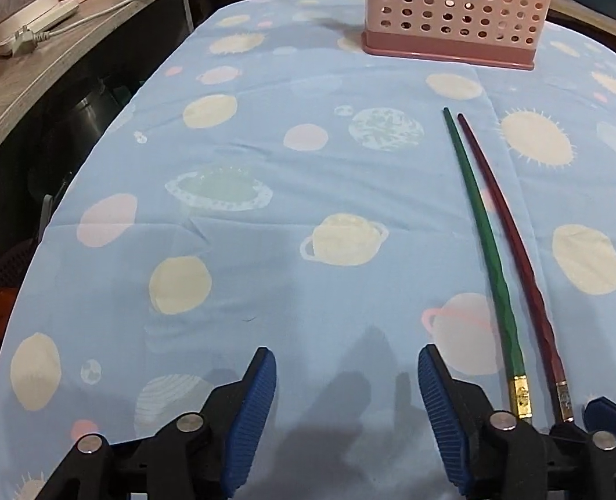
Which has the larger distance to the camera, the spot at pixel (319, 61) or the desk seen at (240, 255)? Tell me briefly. The spot at pixel (319, 61), it's more distant.
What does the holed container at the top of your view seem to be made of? It looks like it is made of plastic.
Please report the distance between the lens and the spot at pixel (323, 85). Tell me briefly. Looks like 10.7 inches.
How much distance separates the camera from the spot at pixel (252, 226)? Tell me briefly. Its depth is about 7.7 inches.
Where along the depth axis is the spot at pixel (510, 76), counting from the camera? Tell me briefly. That's 10.8 inches.
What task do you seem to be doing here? It isn't certain, but you may be about to pick up one of the two sticks, perhaps to put it in the pink basket.
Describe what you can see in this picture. A green stick and a dark red stick with metallic ends lie side by side on a light blue cloth printed with planets, with a pink perforated basket behind them and black and blue gripper fingers in the foreground.
